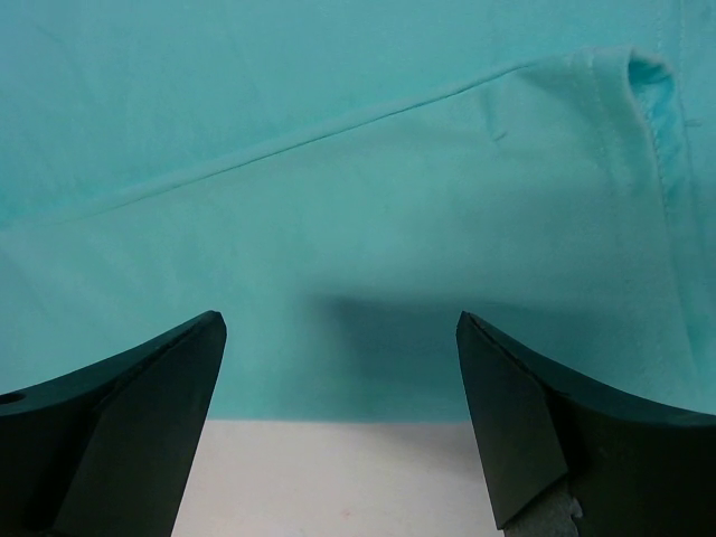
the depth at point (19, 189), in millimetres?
Its depth is about 266 millimetres.
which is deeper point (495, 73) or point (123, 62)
Point (123, 62), by depth.
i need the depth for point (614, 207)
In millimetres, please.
Somewhere near 161 millimetres.
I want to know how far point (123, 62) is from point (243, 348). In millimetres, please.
It's about 160 millimetres.
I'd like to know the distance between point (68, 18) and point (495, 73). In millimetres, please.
Looks like 222 millimetres.
